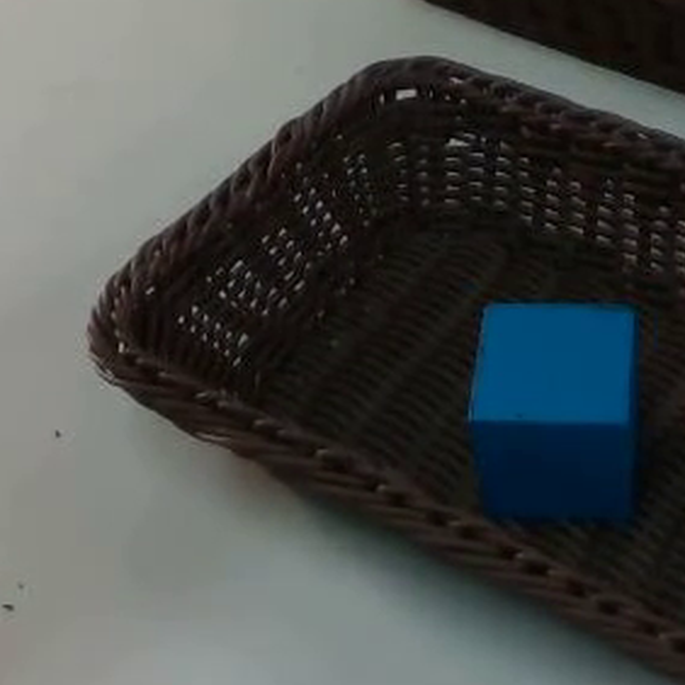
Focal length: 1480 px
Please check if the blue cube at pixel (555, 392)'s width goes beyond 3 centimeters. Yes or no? yes
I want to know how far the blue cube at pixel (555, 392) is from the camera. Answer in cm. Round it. I'd say 45 centimeters.
